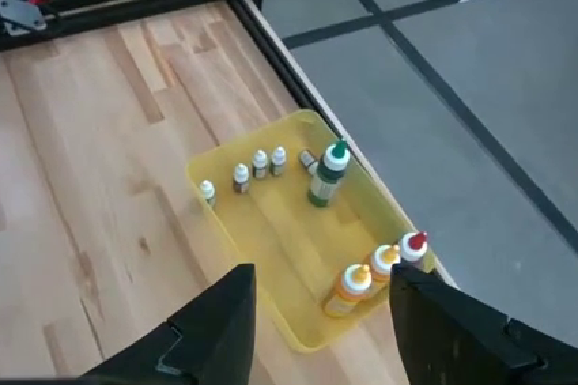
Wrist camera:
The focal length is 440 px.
The gap from the gripper tips to the red cap at (418,241) is around 365 millimetres.
The left-right offset of the bottle at (336,158) with respect to the end effector is 42 millimetres right.
Counting only the direction the gripper points, the yellow tray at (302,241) is ahead of the jaw tips by 406 millimetres.
The approach depth from the fingertips to the bottle at (336,158) is about 389 millimetres.
